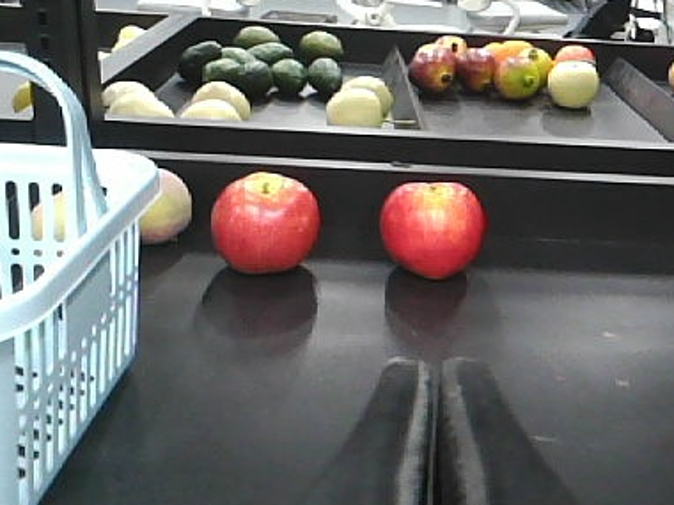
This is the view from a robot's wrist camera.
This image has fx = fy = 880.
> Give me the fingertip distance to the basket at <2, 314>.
13.9 in
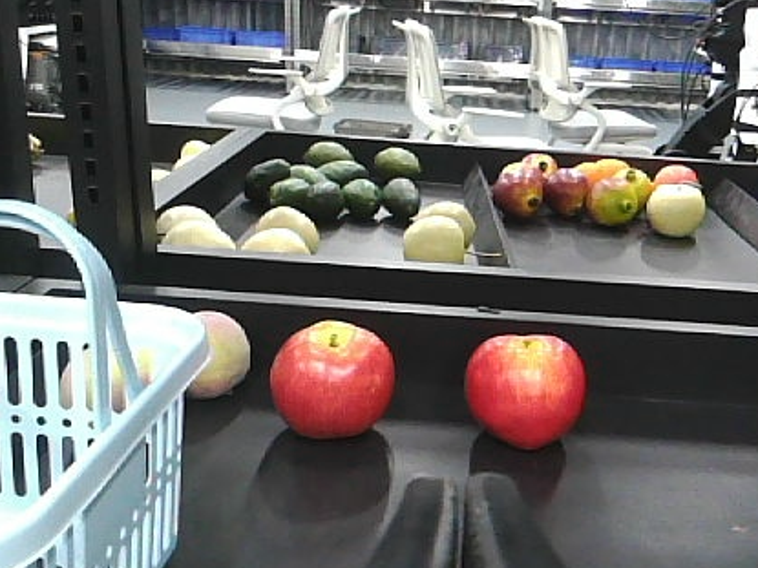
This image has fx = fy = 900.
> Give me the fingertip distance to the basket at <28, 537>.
10.7 in
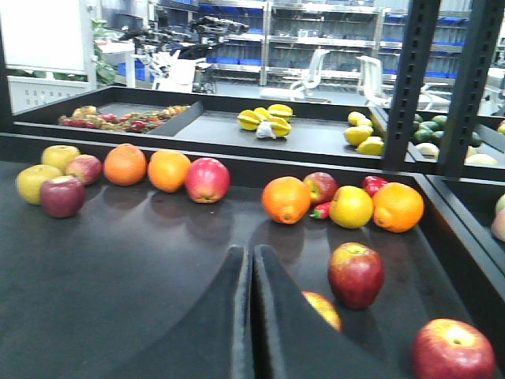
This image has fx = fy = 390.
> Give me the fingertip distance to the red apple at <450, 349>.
14.3 in
